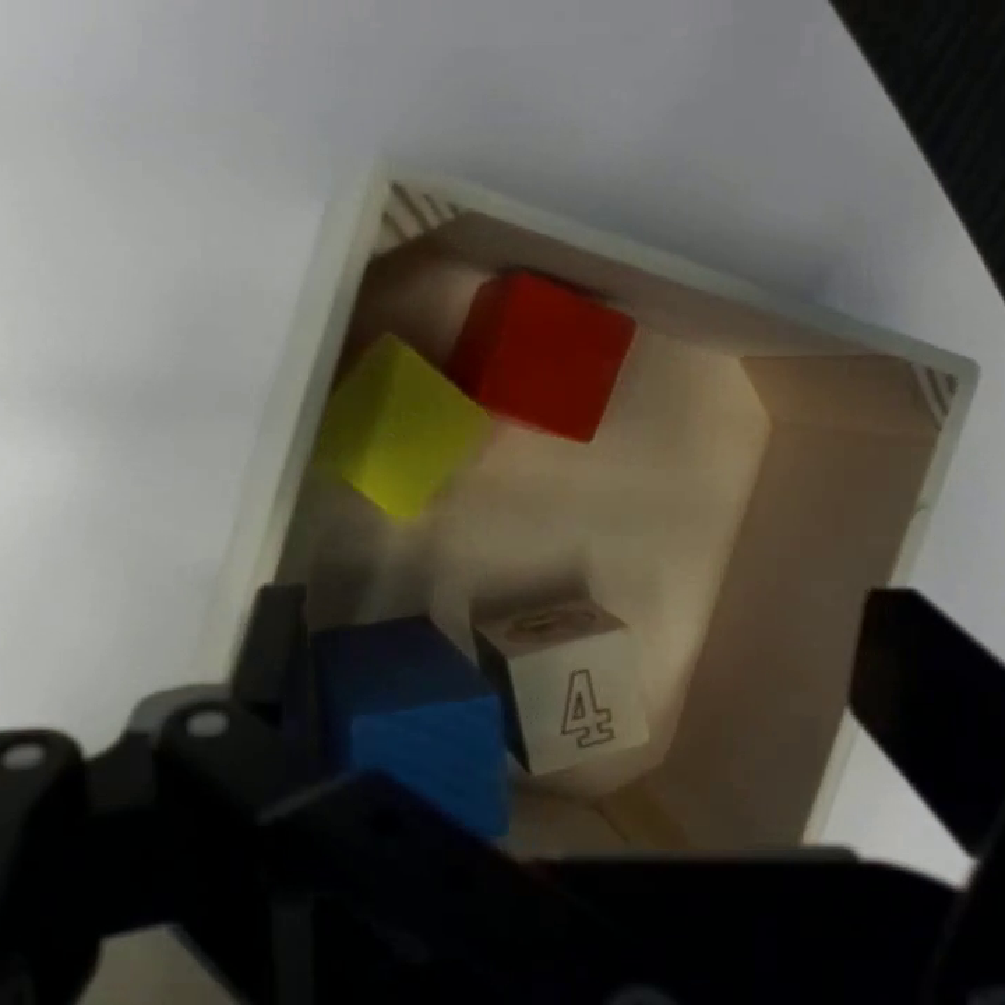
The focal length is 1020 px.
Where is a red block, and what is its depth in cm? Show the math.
Position in the image: (539, 353)
Edge pixels: (513, 420), (565, 289)
Span in pixels = √((565 − 513)² + (420 − 289)²) = 141 px
Actual span ≈ 3.0 cm
Depth = focal length × actual span / span in pixels = 1020 × 3.0 / 141 = 21.7 cm
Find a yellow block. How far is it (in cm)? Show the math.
Position in the image: (404, 427)
Edge pixels: (353, 485), (442, 374)
Span in pixels = √((442 − 353)² + (485 − 374)²) = 142 px
Actual span ≈ 3.0 cm
Depth = focal length × actual span / span in pixels = 1020 × 3.0 / 142 = 21.5 cm
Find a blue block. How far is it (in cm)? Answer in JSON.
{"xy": [409, 702], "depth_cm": 20.6}
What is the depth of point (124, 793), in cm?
11.1
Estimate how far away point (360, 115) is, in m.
0.238
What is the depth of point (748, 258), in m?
0.261
